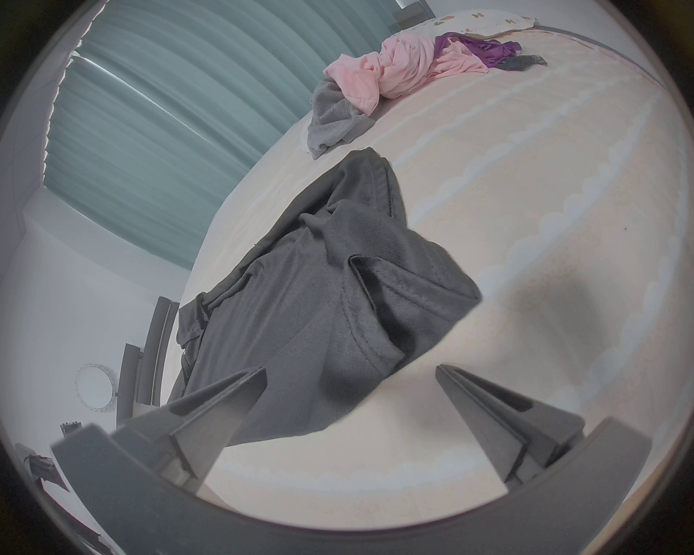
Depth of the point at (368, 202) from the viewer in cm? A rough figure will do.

16

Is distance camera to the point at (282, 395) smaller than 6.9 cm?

no

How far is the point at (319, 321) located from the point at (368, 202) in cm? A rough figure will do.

11

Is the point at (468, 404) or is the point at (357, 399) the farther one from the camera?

point at (357, 399)

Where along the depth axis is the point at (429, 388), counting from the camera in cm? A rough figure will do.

9

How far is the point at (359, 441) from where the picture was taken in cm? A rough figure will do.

9

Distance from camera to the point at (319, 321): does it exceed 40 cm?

no

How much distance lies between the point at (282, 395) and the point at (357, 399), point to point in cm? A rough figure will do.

7

